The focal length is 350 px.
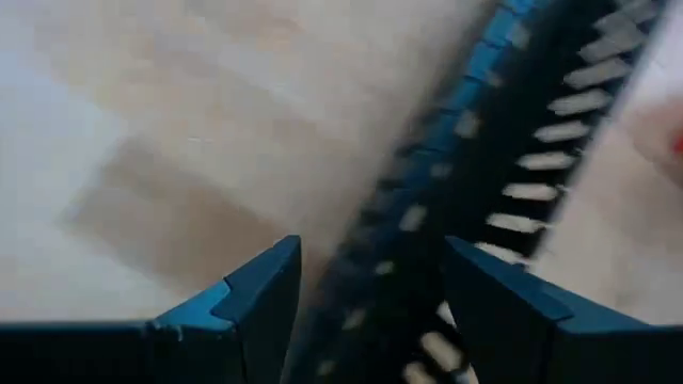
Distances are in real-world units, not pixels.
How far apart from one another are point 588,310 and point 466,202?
0.081 m

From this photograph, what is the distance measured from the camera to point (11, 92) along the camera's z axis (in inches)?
4.96

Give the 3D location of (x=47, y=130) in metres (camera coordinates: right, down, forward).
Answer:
(-0.111, -0.023, 0.128)

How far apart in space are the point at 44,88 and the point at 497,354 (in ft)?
0.562

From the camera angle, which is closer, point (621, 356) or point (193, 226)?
point (621, 356)

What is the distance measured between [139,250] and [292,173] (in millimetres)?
67

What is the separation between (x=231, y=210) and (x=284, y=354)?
0.072 meters

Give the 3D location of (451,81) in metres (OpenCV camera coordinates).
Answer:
(0.049, -0.050, 0.153)

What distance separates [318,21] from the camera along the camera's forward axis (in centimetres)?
14.5

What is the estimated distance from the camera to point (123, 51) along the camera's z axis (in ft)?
0.434

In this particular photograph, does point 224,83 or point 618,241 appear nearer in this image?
point 224,83

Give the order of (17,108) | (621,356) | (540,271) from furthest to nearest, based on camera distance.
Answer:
(540,271)
(17,108)
(621,356)

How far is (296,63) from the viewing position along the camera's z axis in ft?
0.473

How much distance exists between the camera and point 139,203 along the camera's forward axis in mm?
134

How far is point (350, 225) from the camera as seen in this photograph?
14.9 cm

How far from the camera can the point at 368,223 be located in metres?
0.147

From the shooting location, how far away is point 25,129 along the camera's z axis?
0.416 ft

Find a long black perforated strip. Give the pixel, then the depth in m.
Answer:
(480, 160), 0.141 m
